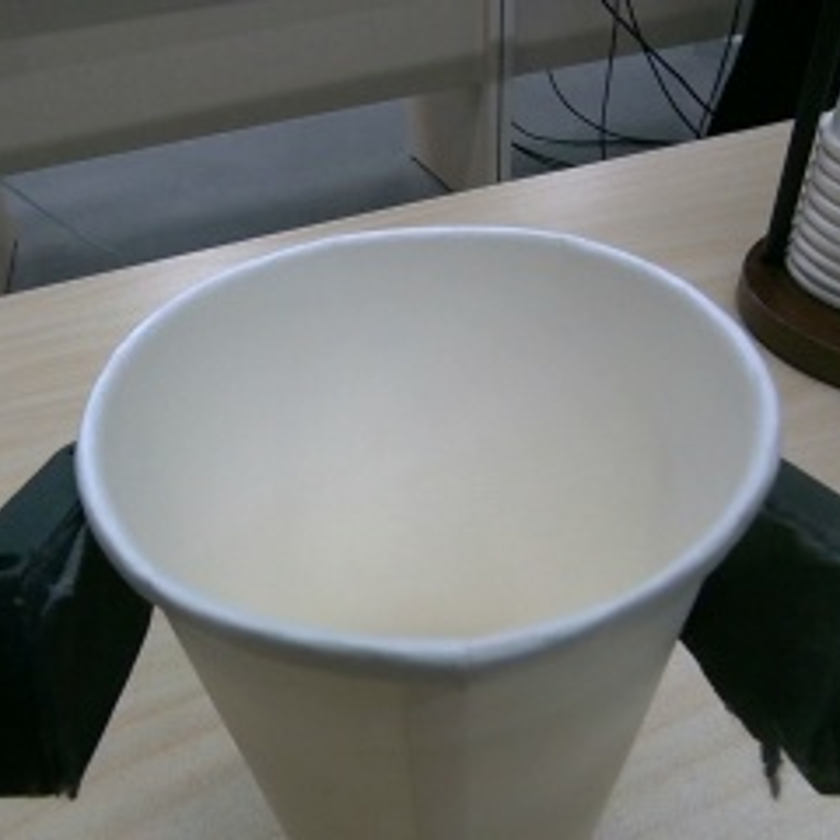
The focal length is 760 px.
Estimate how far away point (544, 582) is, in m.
0.109
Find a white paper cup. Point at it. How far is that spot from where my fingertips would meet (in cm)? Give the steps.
Where the fingertips would meet: pixel (411, 470), depth ≈ 11.4 cm
White paper cup: pixel (432, 432), depth ≈ 10.9 cm
Forward = object depth - fingertip depth = 10.9 - 11.4 = -0.5 cm
Right of the fingertips ≈ 0.3 cm
Down from the fingertips ≈ -0.6 cm
Straight-line distance = √(forward² + right² + down²) = √((-0.5)² + 0.3² + (-0.6)²) = 0.8 cm
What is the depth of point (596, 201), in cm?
33.2
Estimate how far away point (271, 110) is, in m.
1.553
